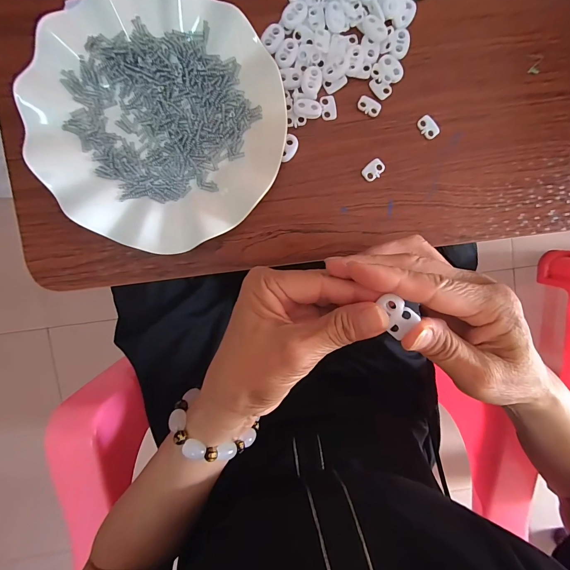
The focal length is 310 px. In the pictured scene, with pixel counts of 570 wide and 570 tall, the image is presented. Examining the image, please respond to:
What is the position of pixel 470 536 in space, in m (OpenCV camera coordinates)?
(0.108, 0.145, 0.180)

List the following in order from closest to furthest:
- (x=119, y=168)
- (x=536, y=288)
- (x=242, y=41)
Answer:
(x=242, y=41), (x=119, y=168), (x=536, y=288)

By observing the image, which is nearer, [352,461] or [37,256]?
[37,256]

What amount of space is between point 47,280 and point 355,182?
0.264 metres

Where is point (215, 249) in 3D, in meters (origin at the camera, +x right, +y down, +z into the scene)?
(-0.057, -0.031, 0.264)

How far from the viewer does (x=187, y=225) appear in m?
0.242

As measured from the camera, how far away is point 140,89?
0.243m

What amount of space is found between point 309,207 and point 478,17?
210mm

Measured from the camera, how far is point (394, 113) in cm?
24.8

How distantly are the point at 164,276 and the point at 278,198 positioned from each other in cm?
11.5

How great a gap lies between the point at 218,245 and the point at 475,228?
0.722 ft

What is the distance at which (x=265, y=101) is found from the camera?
0.763ft

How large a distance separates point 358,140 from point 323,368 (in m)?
0.230

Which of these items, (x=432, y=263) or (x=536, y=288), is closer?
(x=432, y=263)

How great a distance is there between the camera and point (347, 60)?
23.4cm

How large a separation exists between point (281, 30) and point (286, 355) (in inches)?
9.74

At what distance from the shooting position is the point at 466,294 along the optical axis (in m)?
0.163

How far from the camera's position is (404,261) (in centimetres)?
18.2

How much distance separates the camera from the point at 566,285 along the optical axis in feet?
2.320

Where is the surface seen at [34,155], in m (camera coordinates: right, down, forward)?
(-0.181, -0.094, 0.234)

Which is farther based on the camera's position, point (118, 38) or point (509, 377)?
point (118, 38)

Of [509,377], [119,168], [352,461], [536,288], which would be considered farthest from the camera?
[536,288]

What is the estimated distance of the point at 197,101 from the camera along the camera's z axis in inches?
9.48
